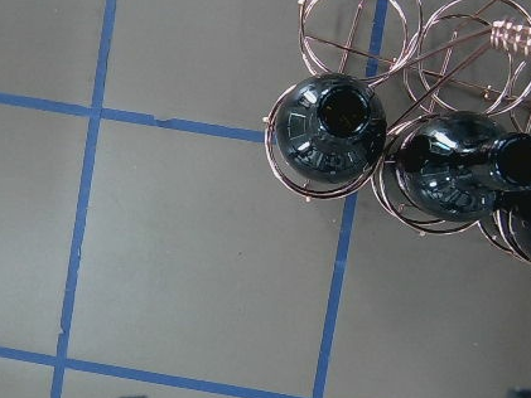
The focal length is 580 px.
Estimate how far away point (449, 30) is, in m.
0.517
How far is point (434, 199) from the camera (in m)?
0.365
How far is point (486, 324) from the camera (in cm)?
53.0
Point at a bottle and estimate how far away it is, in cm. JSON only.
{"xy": [329, 120], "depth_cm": 27.7}
